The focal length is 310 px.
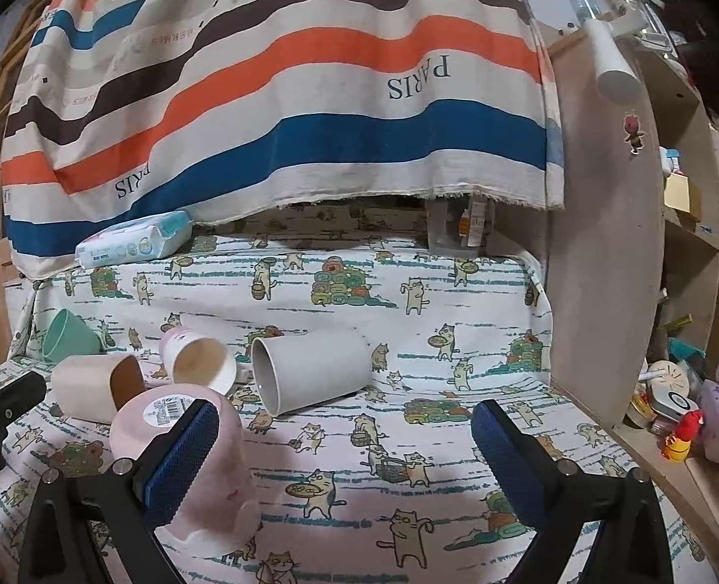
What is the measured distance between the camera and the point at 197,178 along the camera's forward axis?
403 mm

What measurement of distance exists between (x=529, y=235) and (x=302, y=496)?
0.461 metres

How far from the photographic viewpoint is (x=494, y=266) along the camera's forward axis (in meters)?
0.399

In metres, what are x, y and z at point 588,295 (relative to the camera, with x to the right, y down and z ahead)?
(0.287, -0.001, 0.302)

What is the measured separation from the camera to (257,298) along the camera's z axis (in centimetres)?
38.0

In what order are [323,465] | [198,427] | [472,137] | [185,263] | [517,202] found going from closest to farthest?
[198,427] → [323,465] → [472,137] → [517,202] → [185,263]

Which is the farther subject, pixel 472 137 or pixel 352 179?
pixel 352 179

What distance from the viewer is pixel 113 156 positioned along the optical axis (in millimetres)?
376

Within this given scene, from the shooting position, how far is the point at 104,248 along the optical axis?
1.156 ft

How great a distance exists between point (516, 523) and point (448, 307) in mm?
294

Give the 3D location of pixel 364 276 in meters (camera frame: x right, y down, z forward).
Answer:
(0.007, -0.019, 0.390)

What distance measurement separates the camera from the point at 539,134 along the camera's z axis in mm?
310

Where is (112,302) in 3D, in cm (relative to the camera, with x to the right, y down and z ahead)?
(-39.7, 0.9, 37.2)

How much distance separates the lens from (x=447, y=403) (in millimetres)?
321

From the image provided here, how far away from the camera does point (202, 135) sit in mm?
375

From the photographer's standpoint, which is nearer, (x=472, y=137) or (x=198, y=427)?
(x=198, y=427)

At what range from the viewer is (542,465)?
0.063m

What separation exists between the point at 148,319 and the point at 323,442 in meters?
0.332

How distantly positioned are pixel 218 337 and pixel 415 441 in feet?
0.983

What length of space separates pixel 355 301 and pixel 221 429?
274mm

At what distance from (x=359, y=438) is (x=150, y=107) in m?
0.621

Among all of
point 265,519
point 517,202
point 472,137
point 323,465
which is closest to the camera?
point 265,519

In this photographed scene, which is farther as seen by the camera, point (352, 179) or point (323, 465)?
point (352, 179)
